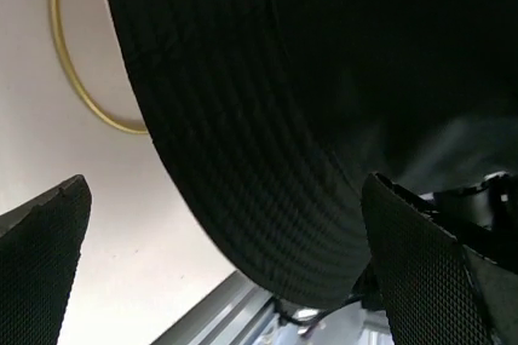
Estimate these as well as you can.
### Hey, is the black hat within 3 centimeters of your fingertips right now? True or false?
false

